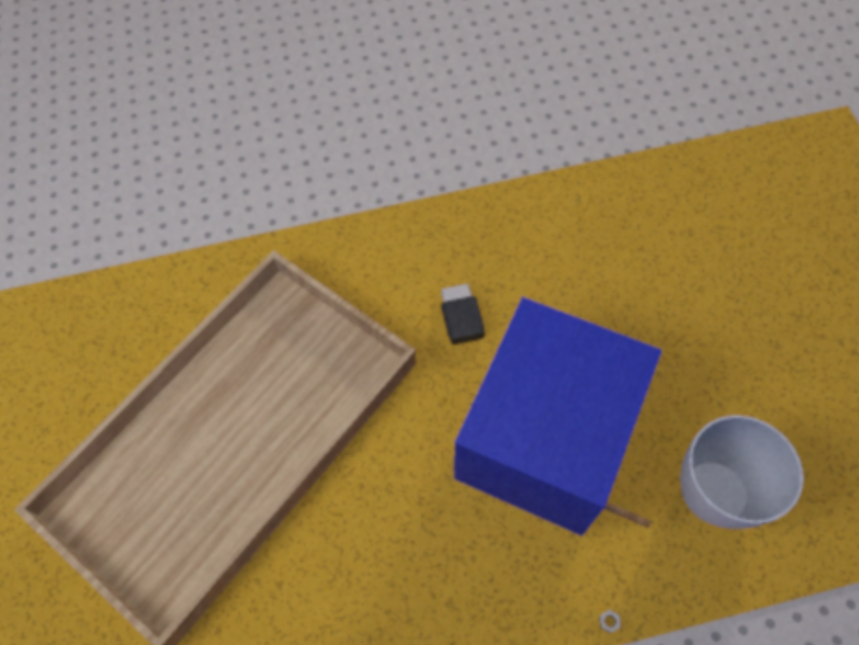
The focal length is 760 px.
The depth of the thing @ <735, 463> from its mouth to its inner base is 5.0 cm.
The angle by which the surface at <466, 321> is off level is 1 degree.
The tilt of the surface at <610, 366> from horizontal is 0 degrees.
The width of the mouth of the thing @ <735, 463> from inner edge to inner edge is 5.4 cm.
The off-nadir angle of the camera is 27 degrees.
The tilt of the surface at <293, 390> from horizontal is 0 degrees.
